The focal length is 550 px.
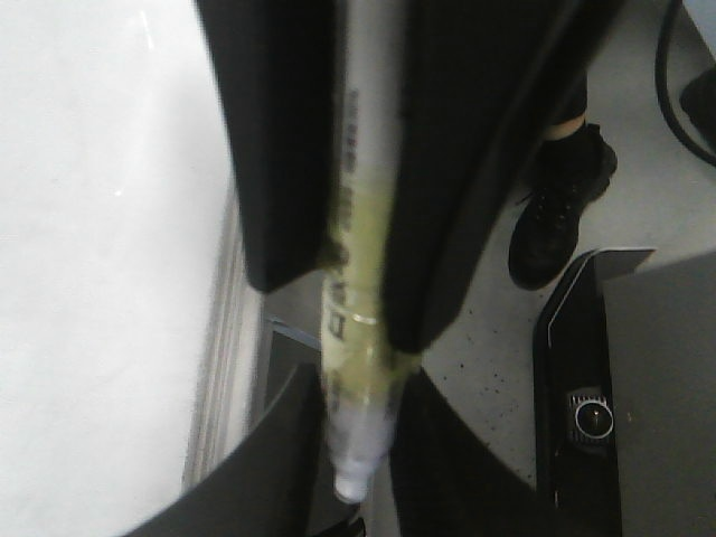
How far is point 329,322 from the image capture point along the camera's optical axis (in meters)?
0.086

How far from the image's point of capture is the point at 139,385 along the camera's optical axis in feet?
0.568

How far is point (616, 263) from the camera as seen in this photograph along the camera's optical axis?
89.8 centimetres

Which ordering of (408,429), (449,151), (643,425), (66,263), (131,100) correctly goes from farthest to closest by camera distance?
(643,425) → (131,100) → (66,263) → (408,429) → (449,151)

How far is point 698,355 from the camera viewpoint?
572 mm

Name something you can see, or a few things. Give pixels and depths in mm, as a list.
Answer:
- marker (357,336): 83 mm

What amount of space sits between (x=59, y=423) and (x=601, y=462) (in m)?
0.787

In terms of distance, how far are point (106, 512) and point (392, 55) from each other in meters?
0.158

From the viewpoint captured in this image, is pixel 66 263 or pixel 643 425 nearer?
pixel 66 263

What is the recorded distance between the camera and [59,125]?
0.587 feet

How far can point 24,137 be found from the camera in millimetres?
172

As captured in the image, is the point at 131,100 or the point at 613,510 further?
the point at 613,510

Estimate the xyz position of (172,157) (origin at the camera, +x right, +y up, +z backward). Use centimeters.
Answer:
(-6.7, 3.2, -19.9)

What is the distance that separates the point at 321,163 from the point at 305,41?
0.019 meters

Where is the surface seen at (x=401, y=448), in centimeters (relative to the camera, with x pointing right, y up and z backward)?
(0.7, -3.3, -9.1)

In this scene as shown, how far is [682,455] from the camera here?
59.5 centimetres

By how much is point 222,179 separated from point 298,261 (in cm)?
12.1

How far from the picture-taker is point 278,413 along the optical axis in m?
0.090
